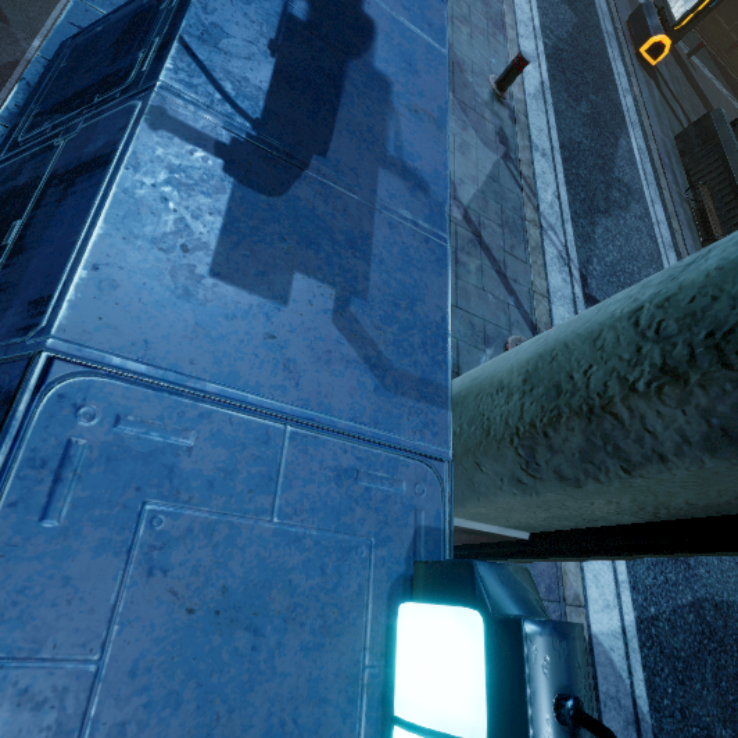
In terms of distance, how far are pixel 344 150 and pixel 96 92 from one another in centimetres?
91

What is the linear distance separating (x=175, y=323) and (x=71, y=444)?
39 cm

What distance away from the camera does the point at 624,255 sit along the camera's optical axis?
8.03 meters

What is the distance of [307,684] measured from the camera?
993 mm

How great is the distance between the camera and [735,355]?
1.30 meters

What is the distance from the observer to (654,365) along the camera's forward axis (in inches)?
58.6

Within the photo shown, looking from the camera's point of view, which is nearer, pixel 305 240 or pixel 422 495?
pixel 422 495

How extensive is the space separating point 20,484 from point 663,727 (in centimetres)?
606

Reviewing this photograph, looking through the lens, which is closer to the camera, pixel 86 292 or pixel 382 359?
pixel 86 292

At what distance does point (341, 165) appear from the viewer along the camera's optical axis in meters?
1.76

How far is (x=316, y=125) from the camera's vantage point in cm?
177

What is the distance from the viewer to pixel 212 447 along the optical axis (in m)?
1.09

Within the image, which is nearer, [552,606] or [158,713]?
[158,713]

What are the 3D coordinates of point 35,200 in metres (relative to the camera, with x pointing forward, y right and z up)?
(1.40, -1.05, 0.53)

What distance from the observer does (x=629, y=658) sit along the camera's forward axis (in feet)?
14.6

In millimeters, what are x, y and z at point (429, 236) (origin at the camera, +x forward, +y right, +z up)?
(1889, 244, 541)

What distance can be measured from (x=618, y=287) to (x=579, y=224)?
1.21 m

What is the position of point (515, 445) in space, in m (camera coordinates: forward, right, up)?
(1.90, 0.62, -0.33)

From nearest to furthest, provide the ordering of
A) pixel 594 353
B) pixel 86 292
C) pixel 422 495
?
pixel 86 292
pixel 422 495
pixel 594 353

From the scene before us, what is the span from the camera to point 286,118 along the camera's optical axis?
5.56ft

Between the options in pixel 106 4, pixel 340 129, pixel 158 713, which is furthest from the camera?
pixel 106 4

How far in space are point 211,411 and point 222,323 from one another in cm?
26

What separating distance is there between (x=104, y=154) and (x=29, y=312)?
57 cm
